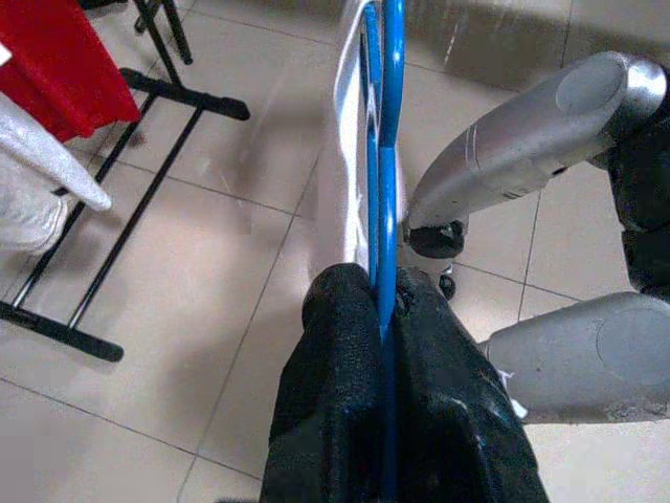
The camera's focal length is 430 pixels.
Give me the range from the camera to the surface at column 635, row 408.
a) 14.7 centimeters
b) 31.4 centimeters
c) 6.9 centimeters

b)

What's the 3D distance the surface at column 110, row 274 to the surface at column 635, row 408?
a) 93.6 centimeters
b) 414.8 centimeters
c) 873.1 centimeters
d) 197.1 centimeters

a)

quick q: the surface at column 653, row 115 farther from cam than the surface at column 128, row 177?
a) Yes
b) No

b)

